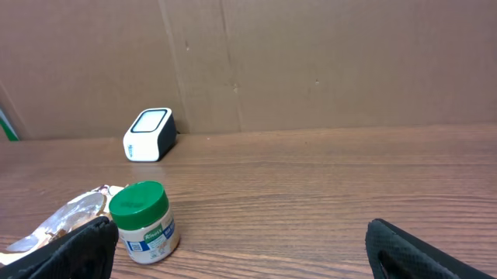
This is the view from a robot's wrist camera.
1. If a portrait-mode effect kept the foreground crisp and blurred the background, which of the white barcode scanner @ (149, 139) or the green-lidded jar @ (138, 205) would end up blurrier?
the white barcode scanner
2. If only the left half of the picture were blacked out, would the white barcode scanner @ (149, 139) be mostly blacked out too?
yes
